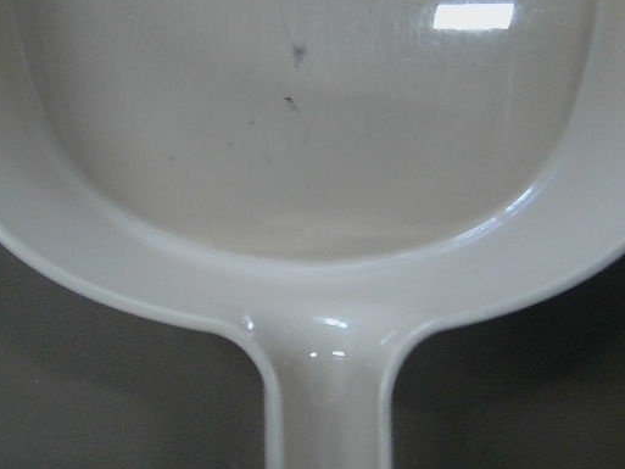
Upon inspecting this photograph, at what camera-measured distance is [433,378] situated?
0.663 ft

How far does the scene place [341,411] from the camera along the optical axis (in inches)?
6.30

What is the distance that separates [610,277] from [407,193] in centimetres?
8.5

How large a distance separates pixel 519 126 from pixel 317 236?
7.1cm

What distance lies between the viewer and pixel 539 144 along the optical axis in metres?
0.179

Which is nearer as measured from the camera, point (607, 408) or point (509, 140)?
point (509, 140)

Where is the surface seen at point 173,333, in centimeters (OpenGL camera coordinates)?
(-4.9, -3.5, -19.8)

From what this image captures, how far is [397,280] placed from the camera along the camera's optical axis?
17.1 cm

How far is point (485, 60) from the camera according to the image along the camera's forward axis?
0.175 meters

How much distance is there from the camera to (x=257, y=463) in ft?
0.662

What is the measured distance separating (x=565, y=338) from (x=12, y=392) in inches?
7.74

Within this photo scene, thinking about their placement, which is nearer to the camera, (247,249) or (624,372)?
(247,249)

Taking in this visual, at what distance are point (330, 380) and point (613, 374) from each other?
11.5 cm

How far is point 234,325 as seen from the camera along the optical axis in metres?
0.152

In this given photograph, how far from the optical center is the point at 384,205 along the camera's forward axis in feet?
0.582

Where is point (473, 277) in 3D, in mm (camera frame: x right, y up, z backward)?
(47, -13, -169)

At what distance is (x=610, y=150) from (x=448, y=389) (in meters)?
0.094

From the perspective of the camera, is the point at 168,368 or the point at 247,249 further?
the point at 168,368

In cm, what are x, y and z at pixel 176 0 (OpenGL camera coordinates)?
(-4.1, 7.0, -16.6)

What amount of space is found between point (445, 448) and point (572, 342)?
2.30 inches

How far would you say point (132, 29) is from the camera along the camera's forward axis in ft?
0.543
